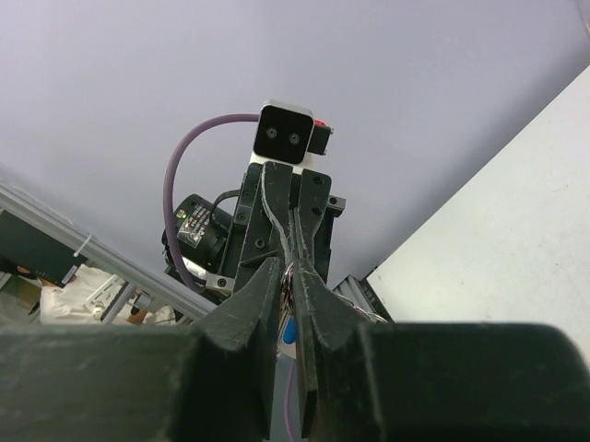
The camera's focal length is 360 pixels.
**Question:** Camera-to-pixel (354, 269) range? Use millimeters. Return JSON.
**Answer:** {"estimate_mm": 927}

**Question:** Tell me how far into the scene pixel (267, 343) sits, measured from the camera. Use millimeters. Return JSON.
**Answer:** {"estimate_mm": 85}

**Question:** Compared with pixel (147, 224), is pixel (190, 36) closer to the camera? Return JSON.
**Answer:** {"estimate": true}

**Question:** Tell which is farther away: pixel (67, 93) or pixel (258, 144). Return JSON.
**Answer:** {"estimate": "pixel (67, 93)"}

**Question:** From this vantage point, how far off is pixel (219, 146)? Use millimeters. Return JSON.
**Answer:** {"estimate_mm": 724}

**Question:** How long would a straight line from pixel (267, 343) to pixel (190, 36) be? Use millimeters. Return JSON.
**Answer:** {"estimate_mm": 694}

